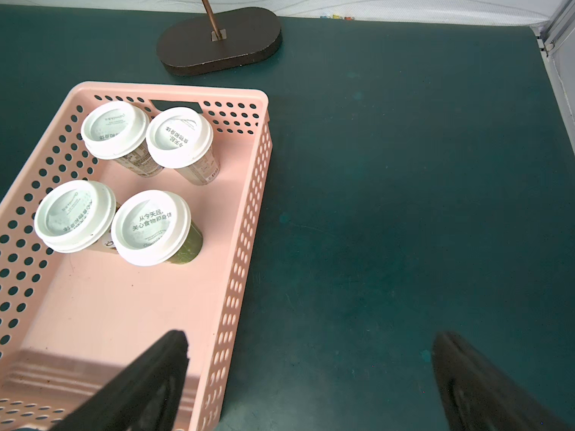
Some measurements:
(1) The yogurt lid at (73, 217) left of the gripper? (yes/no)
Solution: yes
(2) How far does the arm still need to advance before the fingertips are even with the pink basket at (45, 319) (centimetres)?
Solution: approx. 14.0 centimetres
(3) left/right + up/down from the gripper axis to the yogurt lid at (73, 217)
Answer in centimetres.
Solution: 24.4 centimetres to the left, 4.5 centimetres down
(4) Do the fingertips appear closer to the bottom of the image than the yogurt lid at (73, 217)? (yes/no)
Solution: yes
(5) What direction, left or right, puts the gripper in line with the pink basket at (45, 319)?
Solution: left
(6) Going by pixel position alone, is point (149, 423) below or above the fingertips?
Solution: below
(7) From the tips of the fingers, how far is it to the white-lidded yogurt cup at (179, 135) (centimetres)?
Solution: approx. 28.2 centimetres
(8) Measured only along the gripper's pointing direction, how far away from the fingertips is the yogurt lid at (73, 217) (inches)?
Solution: approx. 6.6 inches
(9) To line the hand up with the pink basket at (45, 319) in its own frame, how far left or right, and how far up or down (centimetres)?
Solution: 30.0 centimetres to the left, 15.6 centimetres down
